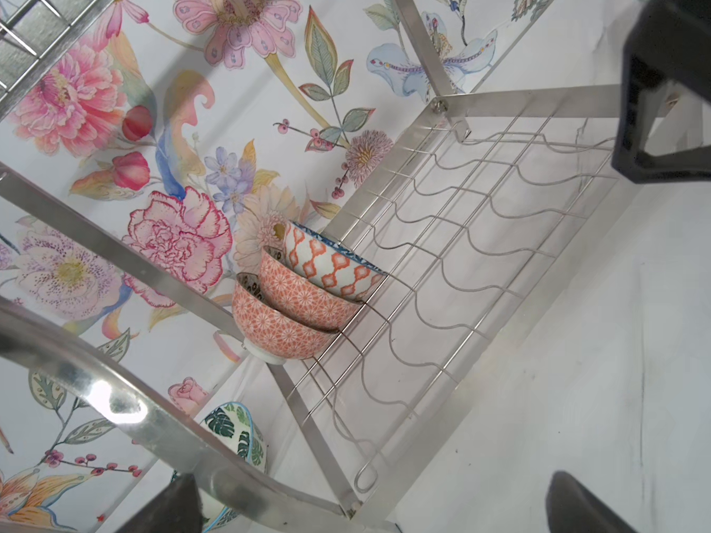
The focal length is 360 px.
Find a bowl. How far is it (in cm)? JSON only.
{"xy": [318, 258], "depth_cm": 32.0}
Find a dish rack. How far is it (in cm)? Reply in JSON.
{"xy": [493, 197], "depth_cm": 39.2}
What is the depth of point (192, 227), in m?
0.48
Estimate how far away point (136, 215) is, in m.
0.45
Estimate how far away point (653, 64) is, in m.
0.09
